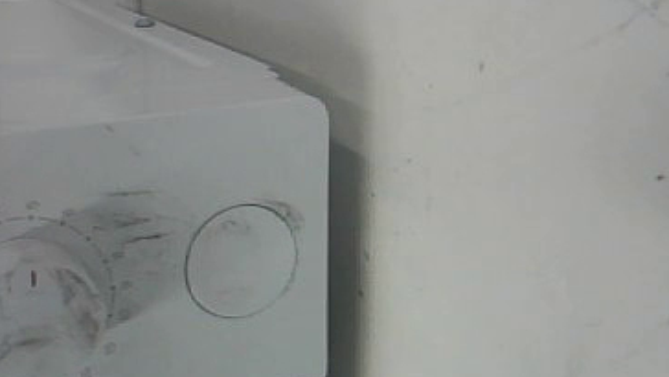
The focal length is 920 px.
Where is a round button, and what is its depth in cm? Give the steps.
Pixel: (239, 262)
Edges: (240, 205), (240, 317)
Apparent span = 317 − 205 = 112 px
Actual span ≈ 3.4 cm
Depth = focal length × actual span ÷ apparent span = 920 × 3.4 ÷ 112 = 27.9 cm
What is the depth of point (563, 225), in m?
0.206
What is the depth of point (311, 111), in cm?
26.1
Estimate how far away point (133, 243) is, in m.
0.253
